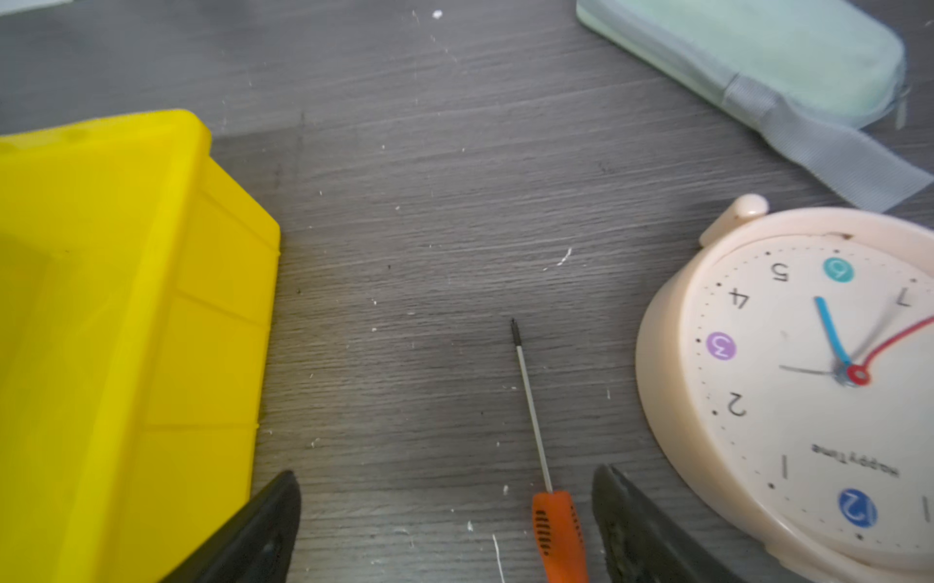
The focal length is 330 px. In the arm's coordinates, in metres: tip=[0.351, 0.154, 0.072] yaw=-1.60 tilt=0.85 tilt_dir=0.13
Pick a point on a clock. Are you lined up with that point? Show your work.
Clock: pixel (789, 385)
Going straight down, the gripper lands at: (470, 459)
Gap right in the picture: about 0.120 m
Gap up in the picture: about 0.026 m
Picture right, in the arm's axes = (cos(yaw), sin(yaw)) = (cos(-1.60), sin(-1.60)) = (-0.029, -1.000)
Picture up, in the arm's axes = (-sin(yaw), cos(yaw)) = (1.000, -0.029)
Move = gap right * picture right + gap up * picture up = 0.120 * (-0.029, -1.000) + 0.026 * (1.000, -0.029) = (0.023, -0.121) m
New position = tip + move = (0.351, 0.154) + (0.023, -0.121) = (0.374, 0.033) m
Distance to move = sqrt(0.023^2 + (-0.121)^2) = 0.123 m
Lined up (within 0.02 m)? 0.123 >= 0.02, so no
